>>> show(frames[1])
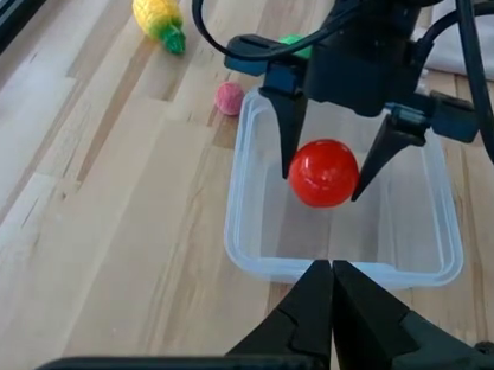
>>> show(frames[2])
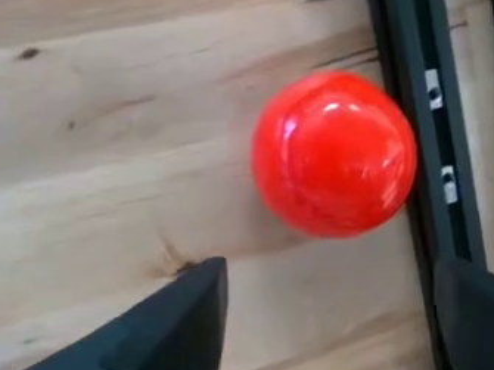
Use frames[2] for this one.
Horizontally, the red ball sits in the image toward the right.
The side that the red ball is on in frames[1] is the right.
